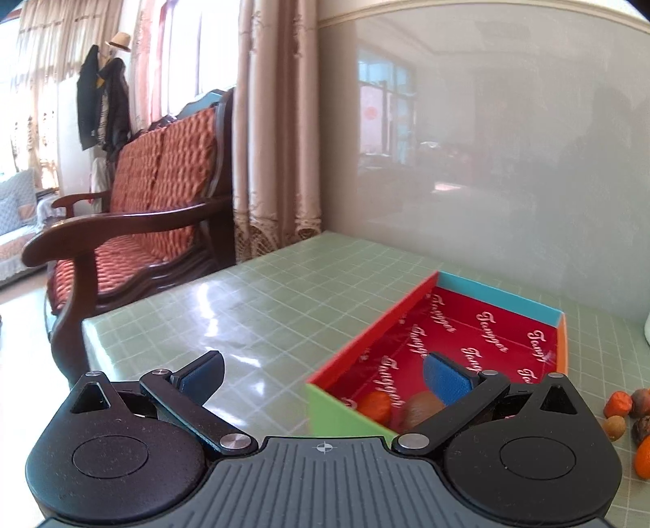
<question>What depth does the camera see pixel x=165, y=148 at?</question>
<answer>0.996 metres</answer>
<question>What depth does the camera see pixel x=510, y=228 at?</question>
<answer>0.467 metres</answer>
<question>What depth does the camera see pixel x=433, y=176 at?</question>
<answer>0.538 metres</answer>
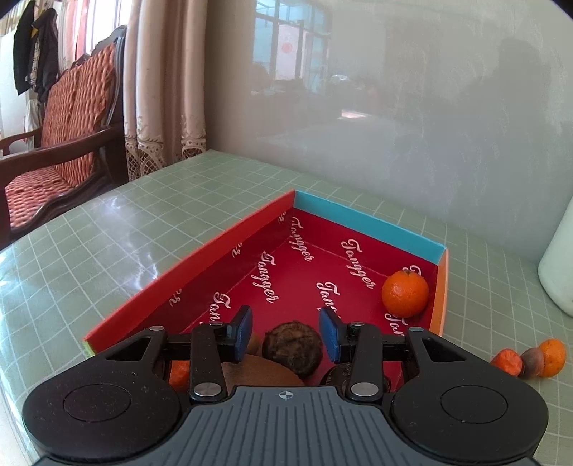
<question>What depth does the camera see pixel x=322, y=186 at?</question>
<answer>0.438 metres</answer>
<question>What depth does the camera see pixel x=388, y=194 at?</question>
<answer>0.448 metres</answer>
<question>What depth does the camera see pixel x=66, y=257 at?</question>
<answer>0.239 metres</answer>
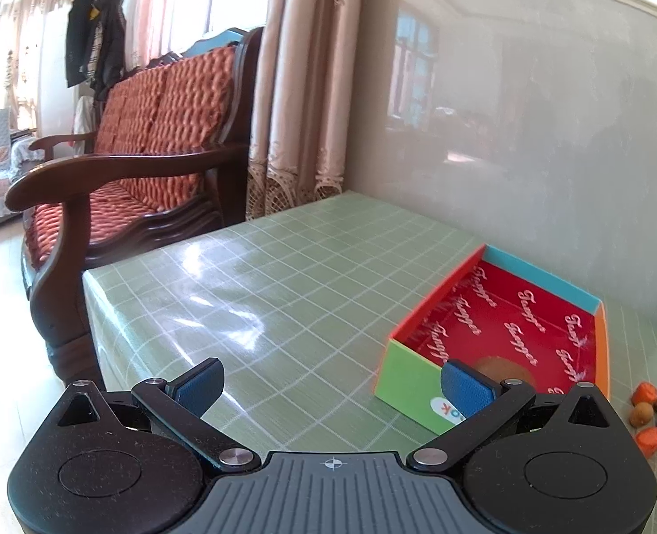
<question>What depth does the camera see pixel x=254, y=249 at?</question>
<answer>0.409 metres</answer>
<question>What depth does the camera see pixel x=332, y=410 at?</question>
<answer>0.216 metres</answer>
<question>What depth does the camera see pixel x=179, y=160 at?</question>
<answer>0.626 metres</answer>
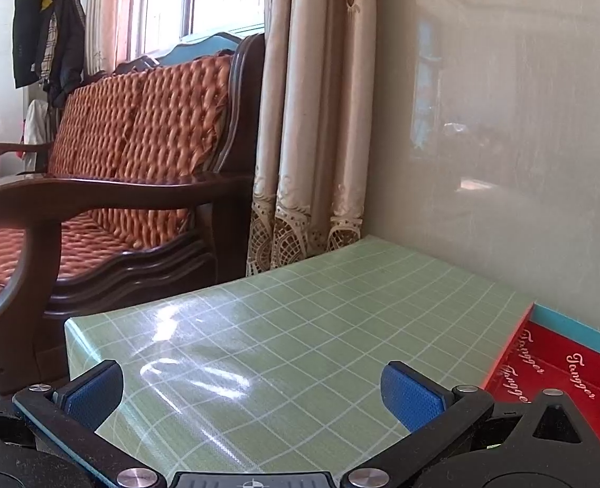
<question>What depth does the camera see pixel x=504, y=303 at?</question>
<answer>0.500 metres</answer>
<question>What depth does the camera see pixel x=16, y=127 at?</question>
<answer>2.203 metres</answer>
<question>What depth does the camera see pixel x=82, y=187 at?</question>
<answer>0.549 metres</answer>
